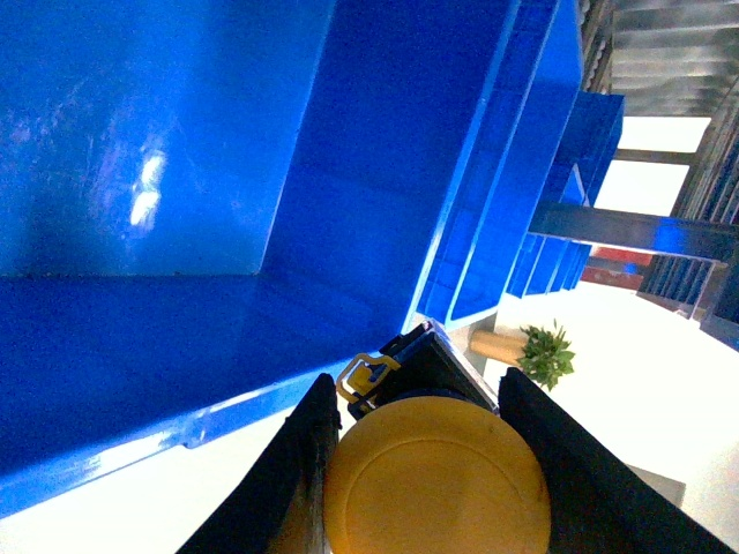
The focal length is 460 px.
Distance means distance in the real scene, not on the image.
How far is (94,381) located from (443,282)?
407 millimetres

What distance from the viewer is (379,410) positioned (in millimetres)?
83

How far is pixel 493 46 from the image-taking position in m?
0.35

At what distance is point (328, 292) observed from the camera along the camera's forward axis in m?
0.42

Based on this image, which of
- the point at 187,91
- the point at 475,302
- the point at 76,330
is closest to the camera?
the point at 76,330

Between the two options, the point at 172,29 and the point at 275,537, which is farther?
the point at 172,29

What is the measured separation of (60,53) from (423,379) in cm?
27.5

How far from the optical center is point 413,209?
380mm

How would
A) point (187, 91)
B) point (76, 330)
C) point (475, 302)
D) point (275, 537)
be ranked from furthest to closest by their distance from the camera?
1. point (475, 302)
2. point (187, 91)
3. point (76, 330)
4. point (275, 537)

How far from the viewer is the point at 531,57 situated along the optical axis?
49.9 cm

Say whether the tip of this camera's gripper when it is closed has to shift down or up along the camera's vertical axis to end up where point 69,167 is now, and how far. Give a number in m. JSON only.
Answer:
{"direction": "up", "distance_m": 0.090}

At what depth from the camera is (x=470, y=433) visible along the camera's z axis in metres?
0.08

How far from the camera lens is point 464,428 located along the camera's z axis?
77 millimetres

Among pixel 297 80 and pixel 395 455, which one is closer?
pixel 395 455

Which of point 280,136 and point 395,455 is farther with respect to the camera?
point 280,136

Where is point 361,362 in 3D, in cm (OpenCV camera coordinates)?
(-0.2, 1.8, 10.4)

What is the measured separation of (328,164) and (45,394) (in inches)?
11.54

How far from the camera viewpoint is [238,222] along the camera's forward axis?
1.299 ft

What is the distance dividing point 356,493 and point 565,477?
0.108 feet

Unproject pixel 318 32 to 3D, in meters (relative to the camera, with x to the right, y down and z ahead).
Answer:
(-0.047, -0.229, 0.418)

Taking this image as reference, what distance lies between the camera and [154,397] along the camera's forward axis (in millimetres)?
200

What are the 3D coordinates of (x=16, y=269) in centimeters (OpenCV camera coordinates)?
(-20.1, -0.8, 26.0)

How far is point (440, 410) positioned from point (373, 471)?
1.5 centimetres

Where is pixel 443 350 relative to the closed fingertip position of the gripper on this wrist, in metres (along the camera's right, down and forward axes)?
(0.008, -0.007, 0.001)

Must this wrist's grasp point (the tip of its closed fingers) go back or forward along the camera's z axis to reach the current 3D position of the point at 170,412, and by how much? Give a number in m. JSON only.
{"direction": "forward", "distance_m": 0.093}

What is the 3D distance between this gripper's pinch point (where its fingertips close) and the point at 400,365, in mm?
4

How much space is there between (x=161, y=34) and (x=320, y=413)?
0.31 m
